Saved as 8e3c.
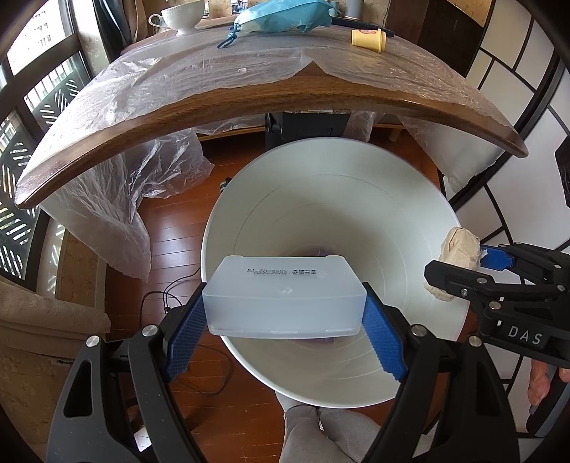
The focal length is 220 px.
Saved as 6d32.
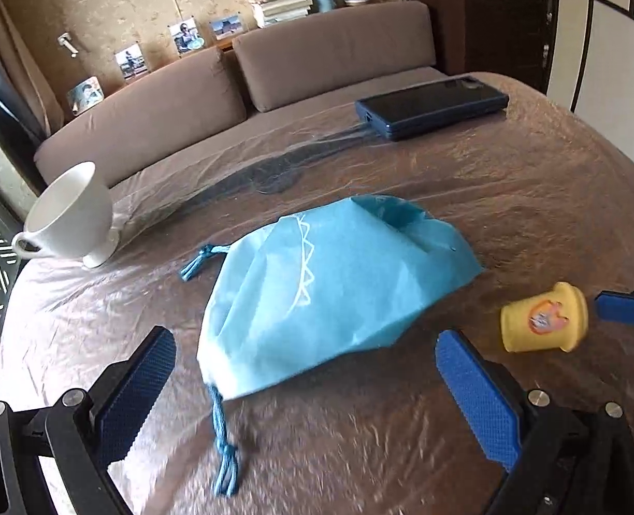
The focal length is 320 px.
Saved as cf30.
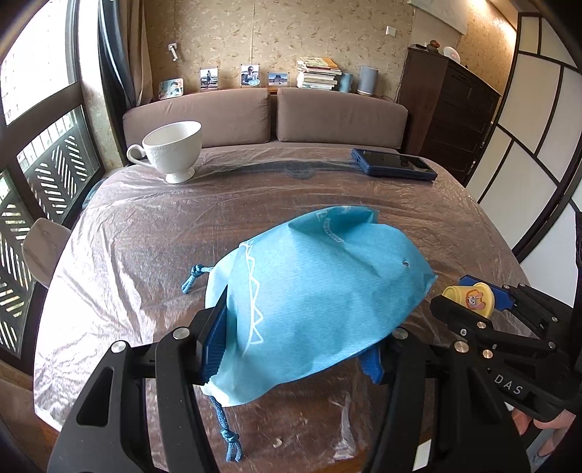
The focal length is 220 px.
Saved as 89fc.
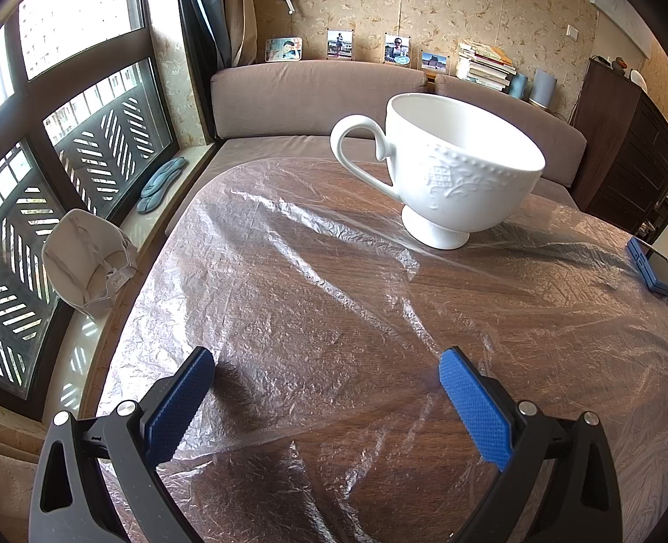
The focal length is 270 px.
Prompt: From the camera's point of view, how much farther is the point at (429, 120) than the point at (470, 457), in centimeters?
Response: 5.2

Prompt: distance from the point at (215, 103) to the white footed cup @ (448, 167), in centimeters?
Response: 128.1

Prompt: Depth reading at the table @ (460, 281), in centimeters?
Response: 13.8

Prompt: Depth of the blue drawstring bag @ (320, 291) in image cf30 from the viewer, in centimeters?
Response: 7.7

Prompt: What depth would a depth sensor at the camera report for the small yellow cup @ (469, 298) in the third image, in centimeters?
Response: 12.2

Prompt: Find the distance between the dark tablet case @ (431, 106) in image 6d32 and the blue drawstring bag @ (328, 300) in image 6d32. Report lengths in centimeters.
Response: 23.7

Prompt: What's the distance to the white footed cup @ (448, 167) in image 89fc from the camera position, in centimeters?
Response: 9.5

